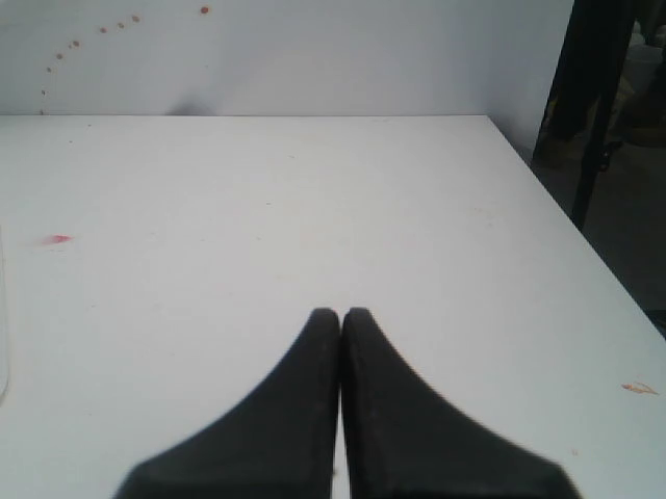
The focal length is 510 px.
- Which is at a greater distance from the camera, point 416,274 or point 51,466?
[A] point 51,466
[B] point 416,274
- [B] point 416,274
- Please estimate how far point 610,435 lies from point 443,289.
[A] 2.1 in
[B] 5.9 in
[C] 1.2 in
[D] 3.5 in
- [B] 5.9 in
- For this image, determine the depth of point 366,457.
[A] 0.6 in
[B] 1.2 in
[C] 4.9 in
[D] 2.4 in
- [D] 2.4 in
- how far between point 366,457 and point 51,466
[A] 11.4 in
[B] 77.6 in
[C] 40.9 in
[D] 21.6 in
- [A] 11.4 in
